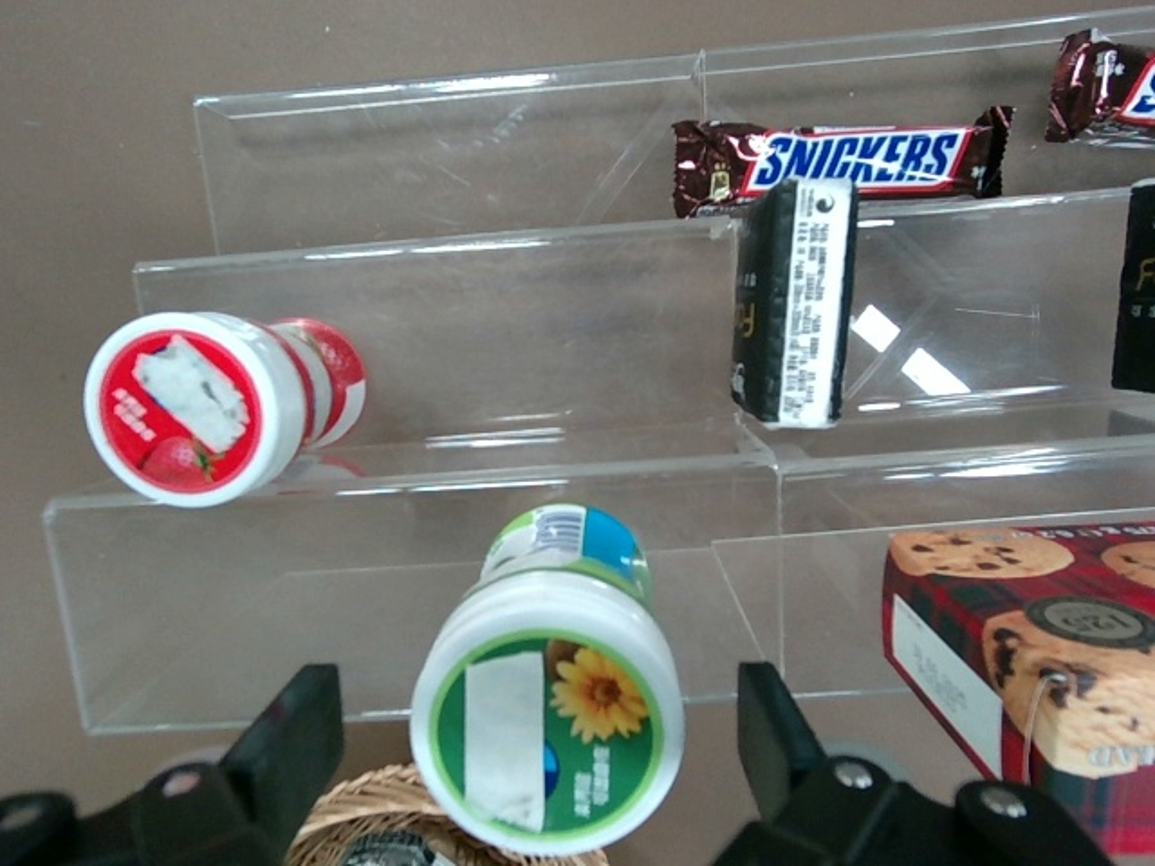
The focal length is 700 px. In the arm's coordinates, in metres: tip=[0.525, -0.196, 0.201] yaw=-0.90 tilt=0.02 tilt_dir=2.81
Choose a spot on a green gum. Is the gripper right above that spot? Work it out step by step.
Green gum: at (549, 699)
Spot straight below the gripper: (542, 672)
Gap right in the image ≈ 0.003 m
Gap up in the image ≈ 0.005 m, after correcting for the viewing angle (in raw pixels, the point is below the landing spot)
Image right, in the arm's axes = (cos(yaw), sin(yaw)) = (cos(-0.90), sin(-0.90)) = (0.622, -0.783)
Image up, in the arm's axes = (-sin(yaw), cos(yaw)) = (0.783, 0.622)
Move = gap right * image right + gap up * image up = 0.003 * (0.622, -0.783) + 0.005 * (0.783, 0.622) = (0.006, 0.001) m
New position = tip + move = (0.525, -0.196) + (0.006, 0.001) = (0.531, -0.195) m
Length of the move = sqrt(0.006^2 + 0.001^2) = 0.006 m
Lined up (within 0.02 m)? 0.006 < 0.02, so yes
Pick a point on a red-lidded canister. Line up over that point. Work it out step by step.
Red-lidded canister: at (215, 406)
Spot straight below the gripper: (542, 672)
Gap right in the image ≈ -0.091 m
Gap up in the image ≈ 0.058 m
Image right, in the arm's axes = (cos(yaw), sin(yaw)) = (cos(-0.90), sin(-0.90)) = (0.622, -0.783)
Image up, in the arm's axes = (-sin(yaw), cos(yaw)) = (0.783, 0.622)
Move = gap right * image right + gap up * image up = -0.091 * (0.622, -0.783) + 0.058 * (0.783, 0.622) = (-0.011, 0.107) m
New position = tip + move = (0.525, -0.196) + (-0.011, 0.107) = (0.514, -0.089) m
Length of the move = sqrt((-0.011)^2 + 0.107^2) = 0.108 m
Lined up already (within 0.02 m)? 0.108 >= 0.02, so no
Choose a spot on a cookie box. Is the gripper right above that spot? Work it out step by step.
Cookie box: at (1033, 668)
Spot straight below the gripper: (542, 672)
Gap right in the image ≈ 0.101 m
Gap up in the image ≈ 0.005 m
Image right, in the arm's axes = (cos(yaw), sin(yaw)) = (cos(-0.90), sin(-0.90)) = (0.622, -0.783)
Image up, in the arm's axes = (-sin(yaw), cos(yaw)) = (0.783, 0.622)
Move = gap right * image right + gap up * image up = 0.101 * (0.622, -0.783) + 0.005 * (0.783, 0.622) = (0.067, -0.076) m
New position = tip + move = (0.525, -0.196) + (0.067, -0.076) = (0.592, -0.272) m
Length of the move = sqrt(0.067^2 + (-0.076)^2) = 0.101 m
Lined up (within 0.02 m)? 0.101 >= 0.02, so no
